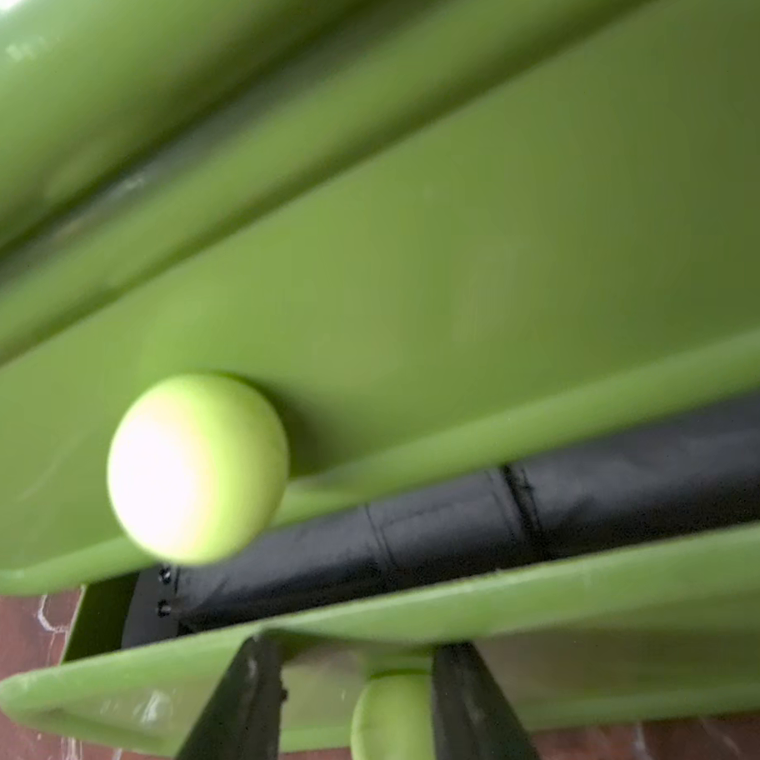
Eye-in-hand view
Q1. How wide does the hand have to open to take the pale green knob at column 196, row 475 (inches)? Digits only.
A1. 0.9

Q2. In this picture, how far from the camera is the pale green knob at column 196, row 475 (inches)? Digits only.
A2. 2.6

